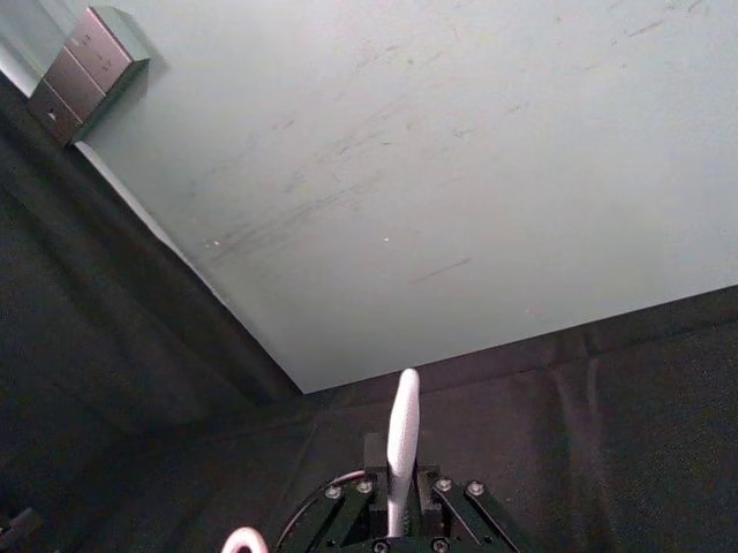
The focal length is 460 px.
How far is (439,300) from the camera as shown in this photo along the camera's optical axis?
801 mm

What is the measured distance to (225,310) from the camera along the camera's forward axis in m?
0.963

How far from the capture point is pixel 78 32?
2.229 feet

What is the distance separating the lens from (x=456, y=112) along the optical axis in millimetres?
617

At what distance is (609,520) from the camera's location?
9.83 inches

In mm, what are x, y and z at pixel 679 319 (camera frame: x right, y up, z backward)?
(227, -31, -328)

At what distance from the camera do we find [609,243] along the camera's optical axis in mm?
653

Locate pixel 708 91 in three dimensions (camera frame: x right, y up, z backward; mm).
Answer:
(392, 215, -519)

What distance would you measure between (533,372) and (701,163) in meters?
0.405

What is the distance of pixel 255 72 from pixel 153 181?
32.7cm

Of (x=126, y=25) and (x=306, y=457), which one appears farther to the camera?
(x=126, y=25)

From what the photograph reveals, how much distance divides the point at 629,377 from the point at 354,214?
1.703ft

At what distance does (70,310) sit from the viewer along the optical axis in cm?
84.1

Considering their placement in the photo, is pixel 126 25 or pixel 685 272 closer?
pixel 685 272

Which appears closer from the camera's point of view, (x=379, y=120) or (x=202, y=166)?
(x=379, y=120)

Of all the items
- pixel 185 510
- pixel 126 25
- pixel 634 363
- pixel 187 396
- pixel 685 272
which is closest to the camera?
pixel 634 363

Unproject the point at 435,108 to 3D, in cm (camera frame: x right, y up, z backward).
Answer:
(9.2, 23.2, -62.3)

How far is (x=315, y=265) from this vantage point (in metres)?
0.848

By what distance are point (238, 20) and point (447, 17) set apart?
29.6 cm

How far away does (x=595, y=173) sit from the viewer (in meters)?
0.606

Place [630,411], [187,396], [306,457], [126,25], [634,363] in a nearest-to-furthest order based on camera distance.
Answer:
[630,411] → [634,363] → [306,457] → [126,25] → [187,396]

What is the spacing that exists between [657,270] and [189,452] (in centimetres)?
71.7

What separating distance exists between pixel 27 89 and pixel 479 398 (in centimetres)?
92.7
